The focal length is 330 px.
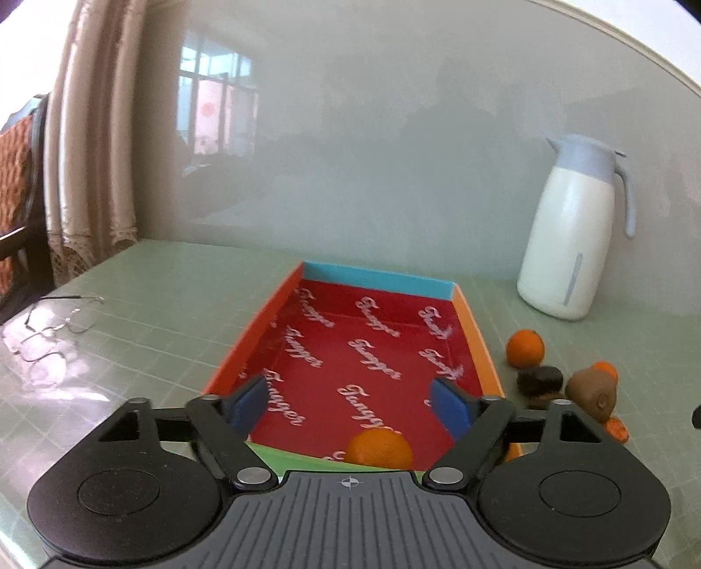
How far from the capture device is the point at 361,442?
167mm

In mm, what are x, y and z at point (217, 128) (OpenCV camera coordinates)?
(-238, -310, 494)

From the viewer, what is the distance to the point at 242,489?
5.6cm

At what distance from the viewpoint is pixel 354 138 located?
1.562 ft

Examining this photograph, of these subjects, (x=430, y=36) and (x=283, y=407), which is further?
(x=430, y=36)

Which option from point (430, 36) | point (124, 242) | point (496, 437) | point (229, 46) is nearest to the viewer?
point (496, 437)

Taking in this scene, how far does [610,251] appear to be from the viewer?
1.527ft

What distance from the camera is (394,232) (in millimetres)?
529

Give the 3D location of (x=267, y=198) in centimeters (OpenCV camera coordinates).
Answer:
(-14.4, -18.0, 53.6)

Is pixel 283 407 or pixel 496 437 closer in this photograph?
pixel 496 437

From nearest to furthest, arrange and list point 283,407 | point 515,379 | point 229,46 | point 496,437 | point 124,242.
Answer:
point 496,437 → point 283,407 → point 515,379 → point 229,46 → point 124,242

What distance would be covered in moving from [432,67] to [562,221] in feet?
1.004

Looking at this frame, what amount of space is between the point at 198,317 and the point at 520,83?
57.4cm

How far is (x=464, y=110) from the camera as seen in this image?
428mm

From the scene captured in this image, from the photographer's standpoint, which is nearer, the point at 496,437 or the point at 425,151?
the point at 496,437

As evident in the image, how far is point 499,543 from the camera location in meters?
0.040

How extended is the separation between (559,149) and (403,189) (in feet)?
0.839

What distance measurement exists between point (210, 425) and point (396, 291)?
28.1 cm

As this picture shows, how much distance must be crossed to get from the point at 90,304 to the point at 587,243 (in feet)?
2.136

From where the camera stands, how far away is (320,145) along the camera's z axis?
1.602 feet

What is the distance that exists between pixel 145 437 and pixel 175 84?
2.188 ft

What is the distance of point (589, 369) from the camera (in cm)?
22.2

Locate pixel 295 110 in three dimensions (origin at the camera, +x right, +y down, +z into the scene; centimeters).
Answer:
(-9.1, -31.5, 46.8)
